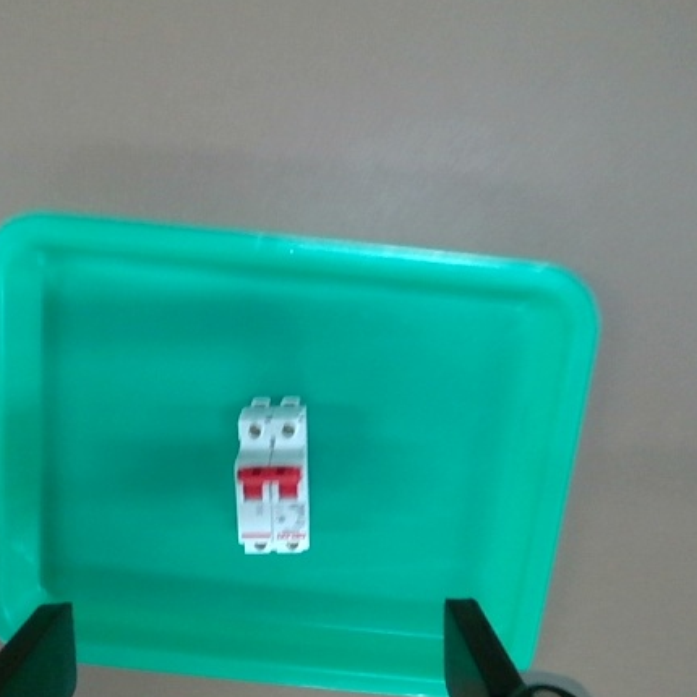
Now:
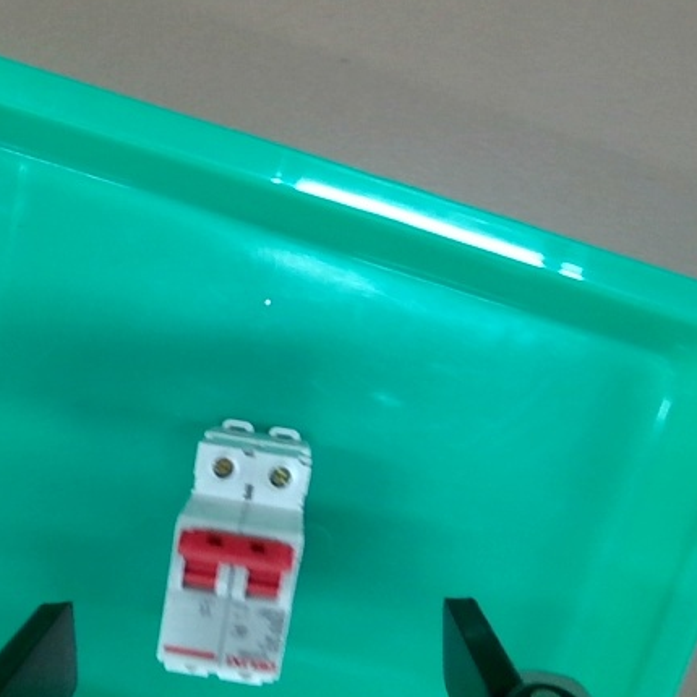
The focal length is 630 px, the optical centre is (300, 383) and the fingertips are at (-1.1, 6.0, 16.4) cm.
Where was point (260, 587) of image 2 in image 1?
[287, 493]
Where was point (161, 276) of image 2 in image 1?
[194, 318]
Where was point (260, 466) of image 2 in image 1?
[275, 426]
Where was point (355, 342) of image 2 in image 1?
[325, 336]
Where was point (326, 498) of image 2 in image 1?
[322, 435]
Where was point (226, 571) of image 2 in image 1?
[266, 488]
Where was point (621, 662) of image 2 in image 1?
[526, 505]
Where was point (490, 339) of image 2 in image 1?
[409, 318]
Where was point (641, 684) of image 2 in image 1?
[537, 516]
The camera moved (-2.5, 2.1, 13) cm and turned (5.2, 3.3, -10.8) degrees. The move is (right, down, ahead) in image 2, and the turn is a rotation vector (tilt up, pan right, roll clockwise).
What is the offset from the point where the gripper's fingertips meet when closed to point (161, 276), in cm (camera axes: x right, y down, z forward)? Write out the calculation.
Match in image 1: (194, 318)
Lens distortion: small
Without the rotation = (194, 318) rotated by (-5.2, -3.3, 10.8) degrees = (166, 353)
Shift in y = 353 - 276 = 77 px
Pixels from centre = 353 - 383 = -30 px
Depth = (focal length * move down - pixels from centre * move ahead) / shift = (630 * 2.1 - (-30) * 13) / 77 = (1323 - (-390)) / 77 = 1713 / 77 = 22.2 cm
Right of the camera = (x - centre x) * depth / focal length = (161 - 300) * 22.2 / 630 = -4.9 cm
Down from the camera = (y - centre y) * depth / focal length = (276 - 383) * 22.2 / 630 = -3.8 cm
Offset = (right, down, depth) - fingertips = (-4.9, -3.8, 22.2) - (-1.1, 6.0, 16.4) = (-3.8, -9.8, 5.8) cm
Is that point where the fingertips would close? no
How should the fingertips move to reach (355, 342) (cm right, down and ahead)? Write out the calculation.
Match in image 1: (325, 336)
Lens distortion: small
Without the rotation = (325, 336) rotated by (-5.2, -3.3, 10.8) degrees = (292, 395)
Shift in x = 292 - 355 = -63 px
Pixels from centre = 292 - 300 = -8 px
Depth = (focal length * move right - pixels from centre * move ahead) / shift = (630 * (-2.5) - (-8) * 13) / (-63) = (-1575 - (-104)) / (-63) = -1471 / (-63) = 23.3 cm
Right of the camera = (x - centre x) * depth / focal length = (355 - 300) * 23.3 / 630 = 2.0 cm
Down from the camera = (y - centre y) * depth / focal length = (342 - 383) * 23.3 / 630 = -1.5 cm
Offset = (right, down, depth) - fingertips = (2.0, -1.5, 23.3) - (-1.1, 6.0, 16.4) = (3.1, -7.5, 6.9) cm
Is that point where the fingertips would close? no
